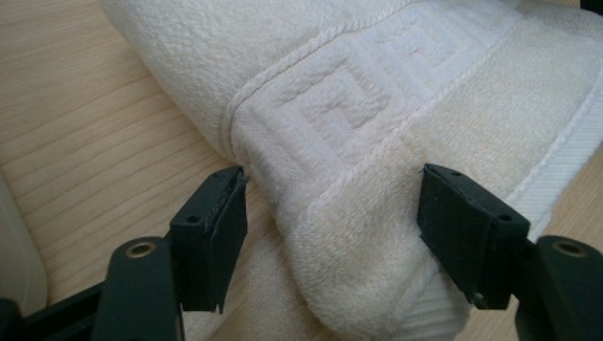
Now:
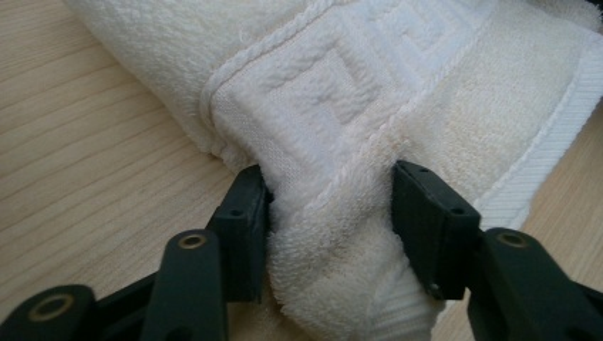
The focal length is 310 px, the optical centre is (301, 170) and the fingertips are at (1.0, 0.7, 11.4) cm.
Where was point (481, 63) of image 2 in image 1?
[496, 75]
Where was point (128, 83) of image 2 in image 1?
[174, 106]
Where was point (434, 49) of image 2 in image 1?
[445, 64]
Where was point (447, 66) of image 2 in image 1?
[457, 79]
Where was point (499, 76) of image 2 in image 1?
[516, 86]
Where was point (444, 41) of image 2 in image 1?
[455, 58]
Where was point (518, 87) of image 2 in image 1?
[535, 96]
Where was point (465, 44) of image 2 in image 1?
[478, 60]
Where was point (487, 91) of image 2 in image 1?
[504, 100]
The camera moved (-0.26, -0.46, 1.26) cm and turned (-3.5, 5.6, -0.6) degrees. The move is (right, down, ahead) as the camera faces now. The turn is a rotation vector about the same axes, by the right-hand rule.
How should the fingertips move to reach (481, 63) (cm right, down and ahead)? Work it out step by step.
Same point in image 1: (496, 75)
Lens distortion: small
Corrected for the turn = (496, 75) rotated by (3.5, -5.6, 0.6) degrees = (460, 62)
Parallax in x = 460 - 481 = -21 px
Pixels from centre = 460 - 301 = 159 px
Depth = (focal length * move right - pixels from centre * move ahead) / parallax = (310 * (-0.26) - 159 * 1.26) / (-21) = (-80.6 - 200.34) / (-21) = -280.94 / (-21) = 13.4 cm
Right of the camera = (x - centre x) * depth / focal length = (481 - 301) * 13.4 / 310 = 7.8 cm
Down from the camera = (y - centre y) * depth / focal length = (63 - 170) * 13.4 / 310 = -4.6 cm
Offset = (right, down, depth) - fingertips = (7.8, -4.6, 13.4) - (1.0, 0.7, 11.4) = (6.8, -5.3, 2.0) cm
If I closed now, would that point be between the fingertips? no
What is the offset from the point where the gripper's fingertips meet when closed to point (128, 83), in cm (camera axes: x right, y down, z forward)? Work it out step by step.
Same point in image 1: (174, 106)
Lens distortion: small
Corrected for the turn = (174, 106) rotated by (3.5, -5.6, 0.6) degrees = (136, 81)
Parallax in x = 136 - 128 = 8 px, too small to triangulate
Depth by eye ≈ 12.9 cm
Right of the camera = (x - centre x) * depth / focal length = (128 - 301) * 12.9 / 310 = -7.2 cm
Down from the camera = (y - centre y) * depth / focal length = (83 - 170) * 12.9 / 310 = -3.6 cm
Offset = (right, down, depth) - fingertips = (-7.2, -3.6, 12.9) - (1.0, 0.7, 11.4) = (-8.2, -4.3, 1.5) cm
If I closed now, would that point be between the fingertips? no
